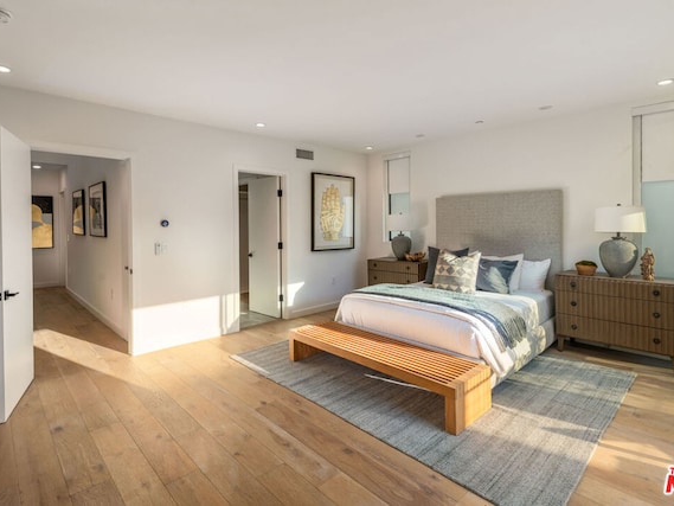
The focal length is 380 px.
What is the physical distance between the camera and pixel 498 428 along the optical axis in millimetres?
2448

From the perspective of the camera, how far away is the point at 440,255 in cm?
426

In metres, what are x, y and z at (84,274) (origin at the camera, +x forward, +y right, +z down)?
(6.22, -4.12, 0.35)

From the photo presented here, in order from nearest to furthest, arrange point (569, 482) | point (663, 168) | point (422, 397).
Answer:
point (569, 482) < point (422, 397) < point (663, 168)

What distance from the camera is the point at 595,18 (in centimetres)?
222

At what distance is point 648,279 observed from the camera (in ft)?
11.1

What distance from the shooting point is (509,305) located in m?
3.44

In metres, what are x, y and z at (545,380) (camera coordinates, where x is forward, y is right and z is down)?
(3.16, 1.76, 1.08)

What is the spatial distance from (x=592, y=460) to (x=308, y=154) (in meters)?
4.66

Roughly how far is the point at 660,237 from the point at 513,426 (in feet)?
8.73

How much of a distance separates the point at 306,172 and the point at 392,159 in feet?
4.83

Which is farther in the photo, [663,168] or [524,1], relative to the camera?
[663,168]

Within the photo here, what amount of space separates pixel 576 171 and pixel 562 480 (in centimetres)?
335

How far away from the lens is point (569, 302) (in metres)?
3.77

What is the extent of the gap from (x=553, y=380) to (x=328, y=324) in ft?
6.74

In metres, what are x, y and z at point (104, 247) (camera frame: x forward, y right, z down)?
(5.19, -3.16, -0.08)

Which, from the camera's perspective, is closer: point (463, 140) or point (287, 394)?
point (287, 394)

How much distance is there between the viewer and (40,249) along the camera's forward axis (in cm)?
807

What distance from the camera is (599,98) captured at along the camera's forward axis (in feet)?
11.9

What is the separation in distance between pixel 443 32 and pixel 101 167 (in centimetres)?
479

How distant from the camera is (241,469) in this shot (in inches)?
82.4

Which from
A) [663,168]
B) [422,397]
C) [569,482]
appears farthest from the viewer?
[663,168]

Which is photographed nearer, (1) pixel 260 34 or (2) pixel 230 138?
(1) pixel 260 34
